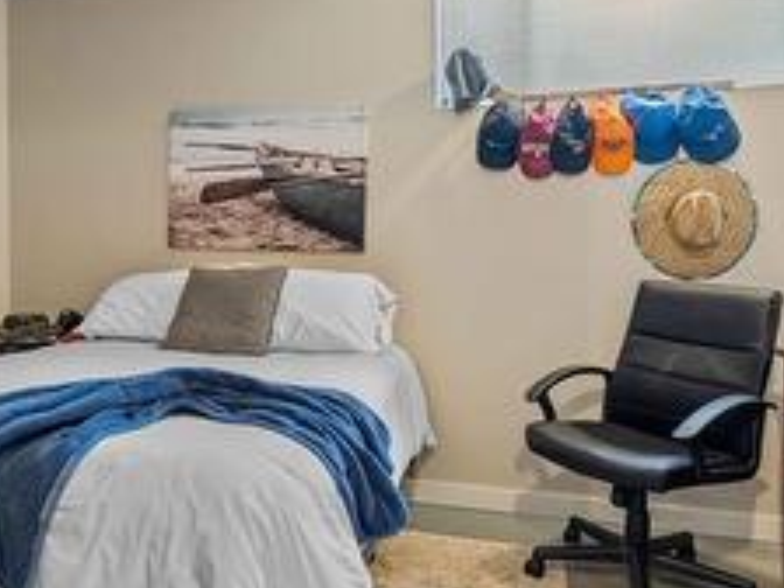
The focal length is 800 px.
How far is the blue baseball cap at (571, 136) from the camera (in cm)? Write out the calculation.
Edges: (573, 97), (569, 176)
Actual span ~ 32.4 cm
Apparent span = sqrt((573 - 569)**2 + (176 - 97)**2) = 79 px
Depth = focal length * actual span / apparent span = 800 * 32.4 / 79 = 328.1 cm
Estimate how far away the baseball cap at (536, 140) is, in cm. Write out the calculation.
Edges: (538, 101), (534, 180)
Actual span ~ 33.1 cm
Apparent span = sqrt((538 - 534)**2 + (180 - 101)**2) = 79 px
Depth = focal length * actual span / apparent span = 800 * 33.1 / 79 = 335.2 cm
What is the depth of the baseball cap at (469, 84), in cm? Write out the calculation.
Edges: (450, 51), (478, 106)
Actual span ~ 26.0 cm
Apparent span = sqrt((478 - 450)**2 + (106 - 51)**2) = 62 px
Depth = focal length * actual span / apparent span = 800 * 26.0 / 62 = 335.5 cm
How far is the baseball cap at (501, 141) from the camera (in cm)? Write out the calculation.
Edges: (499, 101), (499, 171)
Actual span ~ 29.3 cm
Apparent span = 171 - 101 = 70 px
Depth = focal length * actual span / apparent span = 800 * 29.3 / 70 = 334.9 cm
